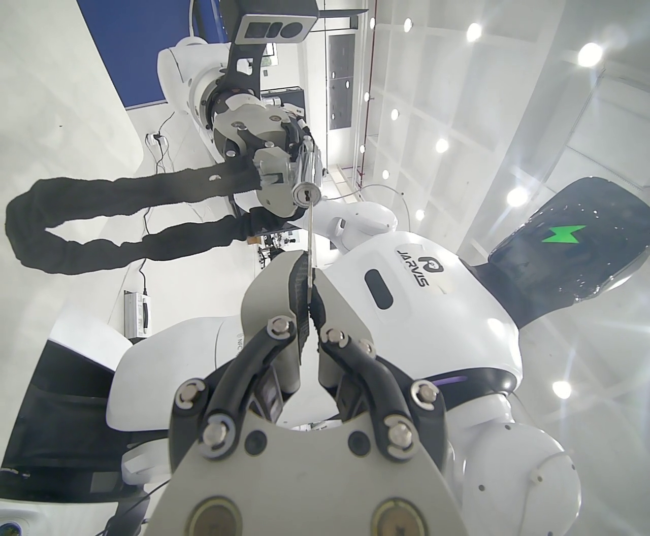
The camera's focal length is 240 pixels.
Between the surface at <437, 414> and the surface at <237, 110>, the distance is 26.9 centimetres.
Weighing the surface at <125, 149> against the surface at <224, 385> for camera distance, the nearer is the surface at <224, 385>.
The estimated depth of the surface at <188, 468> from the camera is 5.1 centimetres.
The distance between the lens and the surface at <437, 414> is 6.6 centimetres.
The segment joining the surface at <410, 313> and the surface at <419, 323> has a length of 1.5 centimetres.
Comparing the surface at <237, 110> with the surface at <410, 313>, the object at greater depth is the surface at <410, 313>.
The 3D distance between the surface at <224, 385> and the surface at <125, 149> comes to 64.1 centimetres.
